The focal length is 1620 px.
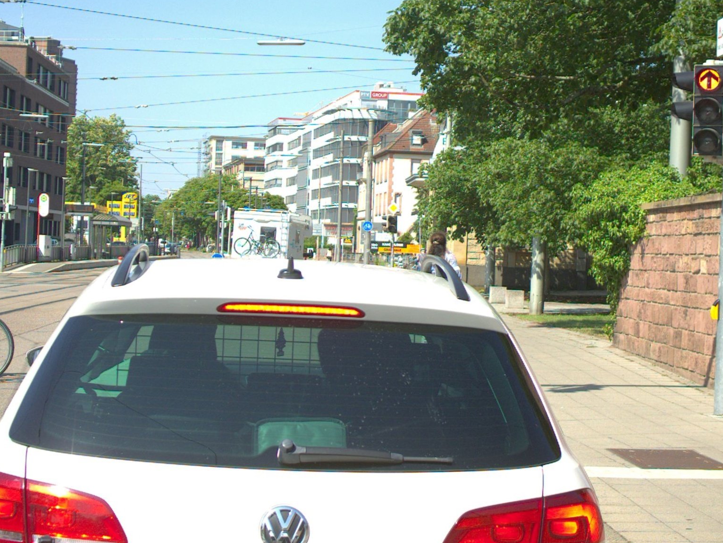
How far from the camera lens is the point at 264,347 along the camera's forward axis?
3.84m

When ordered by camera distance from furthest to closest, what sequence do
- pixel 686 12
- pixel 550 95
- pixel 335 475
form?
pixel 550 95, pixel 686 12, pixel 335 475

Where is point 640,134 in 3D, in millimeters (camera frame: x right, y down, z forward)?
(6939, -3384, 40452)

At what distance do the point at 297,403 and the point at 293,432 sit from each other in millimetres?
171

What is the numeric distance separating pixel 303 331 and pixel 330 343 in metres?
0.10

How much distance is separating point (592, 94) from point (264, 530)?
2579 centimetres

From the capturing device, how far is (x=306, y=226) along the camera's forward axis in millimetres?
64031

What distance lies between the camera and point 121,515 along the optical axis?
11.9 ft

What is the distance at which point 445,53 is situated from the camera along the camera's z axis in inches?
1094

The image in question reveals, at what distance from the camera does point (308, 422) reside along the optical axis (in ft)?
12.1

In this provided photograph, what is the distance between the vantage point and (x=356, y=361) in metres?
3.93

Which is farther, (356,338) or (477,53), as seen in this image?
(477,53)

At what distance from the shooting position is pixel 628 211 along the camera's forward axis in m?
21.9

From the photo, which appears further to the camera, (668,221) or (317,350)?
(668,221)

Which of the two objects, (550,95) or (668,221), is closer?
(668,221)

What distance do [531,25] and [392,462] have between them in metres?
22.4

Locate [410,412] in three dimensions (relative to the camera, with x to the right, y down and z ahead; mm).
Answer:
(114, 328, 3792)

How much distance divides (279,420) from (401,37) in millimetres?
24252

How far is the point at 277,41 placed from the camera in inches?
2274

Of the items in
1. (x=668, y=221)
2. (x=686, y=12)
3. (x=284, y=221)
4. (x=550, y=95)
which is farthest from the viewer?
(x=284, y=221)

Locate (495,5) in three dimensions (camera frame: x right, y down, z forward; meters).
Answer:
(2.18, -4.29, 26.31)

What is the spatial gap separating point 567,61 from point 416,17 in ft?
9.89

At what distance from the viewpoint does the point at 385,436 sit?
3.78 metres
